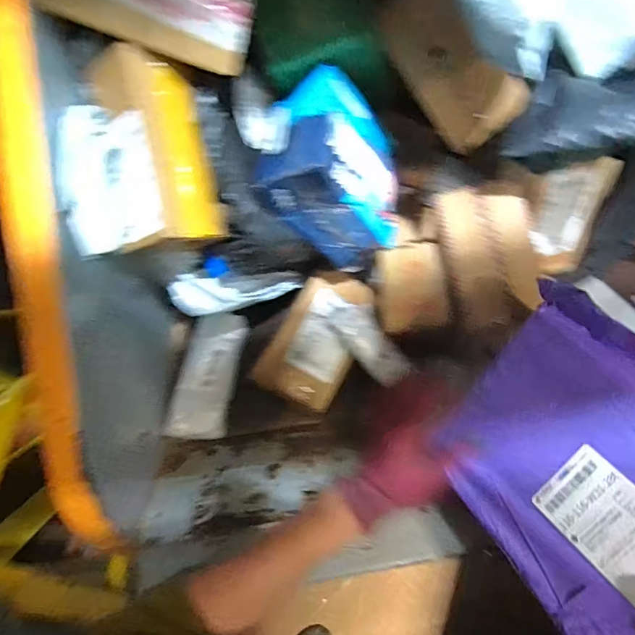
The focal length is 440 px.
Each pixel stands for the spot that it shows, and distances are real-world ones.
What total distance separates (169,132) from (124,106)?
47 mm

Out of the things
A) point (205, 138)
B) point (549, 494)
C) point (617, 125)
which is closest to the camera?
point (549, 494)

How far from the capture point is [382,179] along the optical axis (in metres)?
0.632

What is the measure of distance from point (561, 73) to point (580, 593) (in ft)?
1.750

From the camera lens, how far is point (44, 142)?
458mm

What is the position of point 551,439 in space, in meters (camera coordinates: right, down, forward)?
(0.221, 0.115, 0.388)

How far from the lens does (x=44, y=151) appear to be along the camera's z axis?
1.512ft

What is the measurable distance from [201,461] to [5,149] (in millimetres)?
422

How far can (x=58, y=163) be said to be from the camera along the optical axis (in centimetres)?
47.1

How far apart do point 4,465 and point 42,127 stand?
322 millimetres

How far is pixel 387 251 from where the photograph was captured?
2.023 ft

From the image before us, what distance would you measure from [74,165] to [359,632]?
1201 mm

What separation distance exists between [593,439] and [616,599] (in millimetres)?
129

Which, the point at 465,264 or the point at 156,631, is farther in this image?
the point at 465,264

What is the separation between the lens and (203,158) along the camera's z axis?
54.0 cm

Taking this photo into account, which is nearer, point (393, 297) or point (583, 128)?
point (583, 128)

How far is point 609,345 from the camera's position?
15.03 inches

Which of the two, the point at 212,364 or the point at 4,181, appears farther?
the point at 212,364

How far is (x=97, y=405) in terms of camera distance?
678mm

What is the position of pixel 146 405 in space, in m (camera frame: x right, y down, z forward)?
(-0.296, 0.159, 0.788)

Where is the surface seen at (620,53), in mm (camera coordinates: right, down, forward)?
(321, -275, 465)

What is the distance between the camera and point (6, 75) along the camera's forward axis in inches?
17.86

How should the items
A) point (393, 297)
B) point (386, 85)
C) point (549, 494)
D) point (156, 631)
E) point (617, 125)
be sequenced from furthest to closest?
point (386, 85) > point (393, 297) > point (617, 125) > point (549, 494) > point (156, 631)
